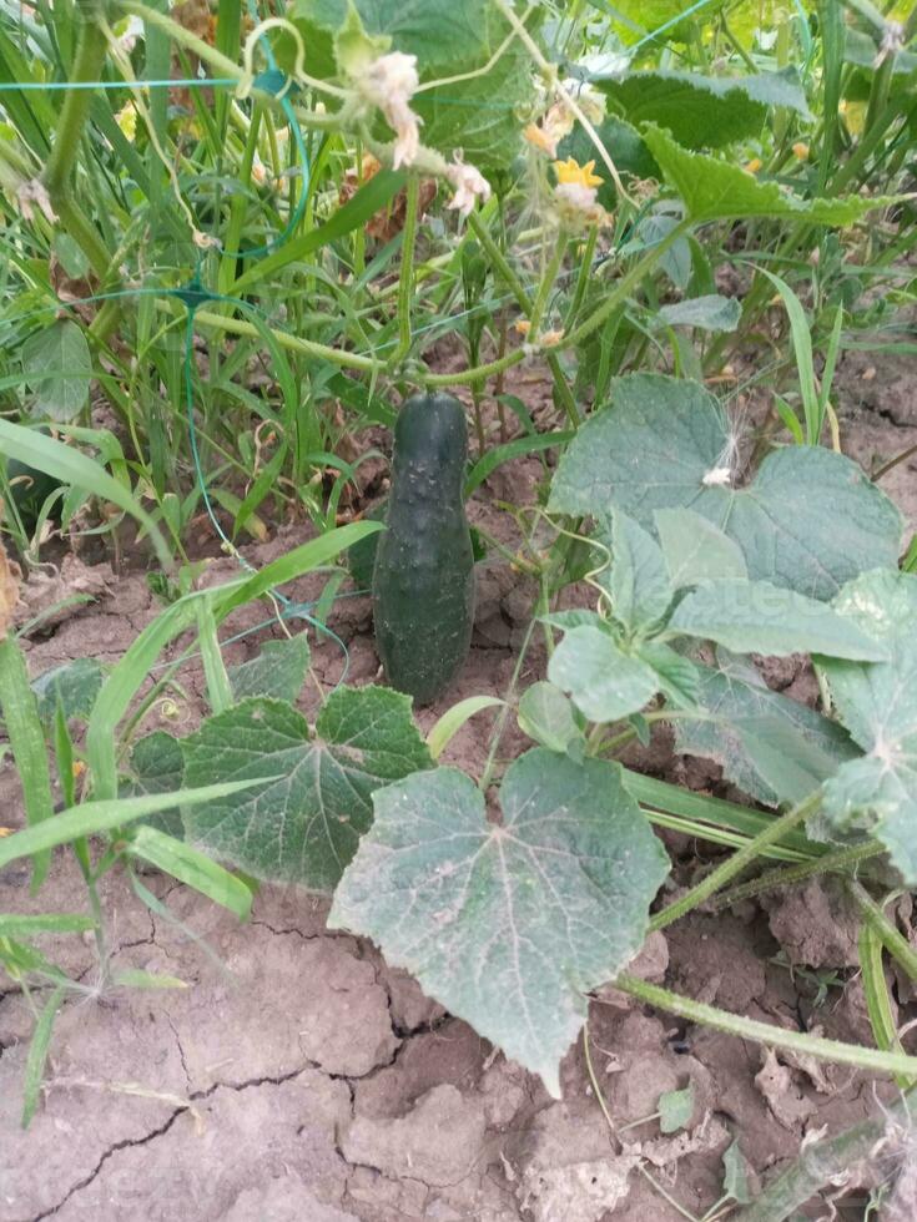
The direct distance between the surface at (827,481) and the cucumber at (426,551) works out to 0.192 m.
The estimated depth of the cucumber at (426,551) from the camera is 0.635 m.
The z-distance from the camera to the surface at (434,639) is 0.654 m.
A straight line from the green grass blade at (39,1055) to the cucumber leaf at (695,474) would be 0.373 m long.
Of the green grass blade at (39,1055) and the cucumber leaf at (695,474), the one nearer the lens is the green grass blade.
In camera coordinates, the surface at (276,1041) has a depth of 0.554 m.
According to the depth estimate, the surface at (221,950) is 0.571 m from the camera.
